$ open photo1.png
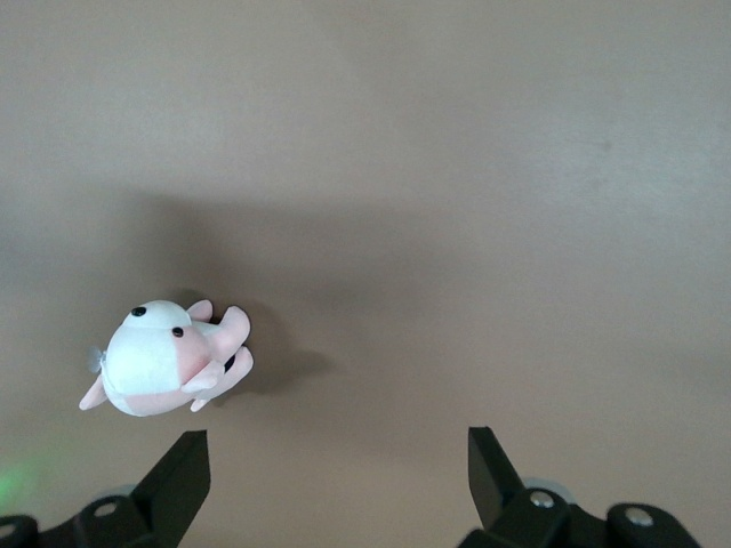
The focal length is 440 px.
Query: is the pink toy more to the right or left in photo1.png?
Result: left
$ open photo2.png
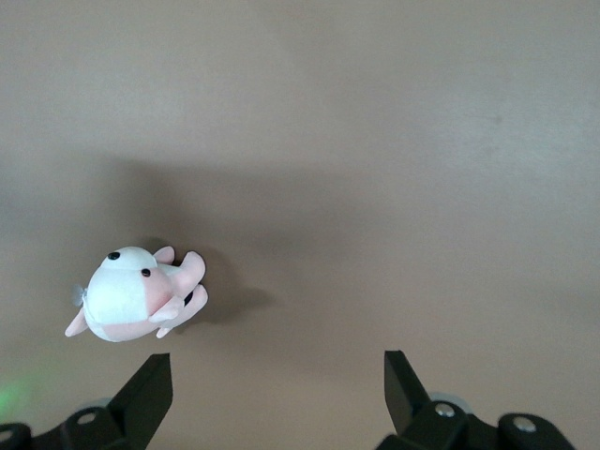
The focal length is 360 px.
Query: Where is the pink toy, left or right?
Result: left
